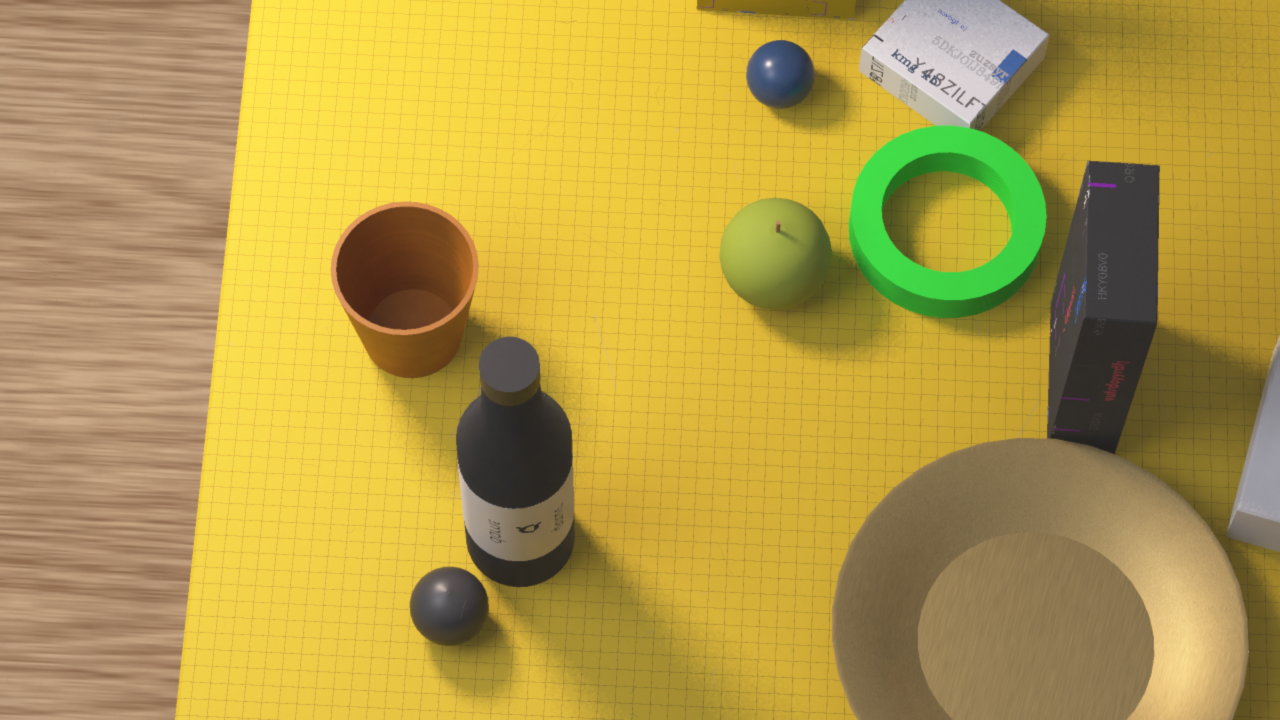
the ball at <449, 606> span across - 0.04 m
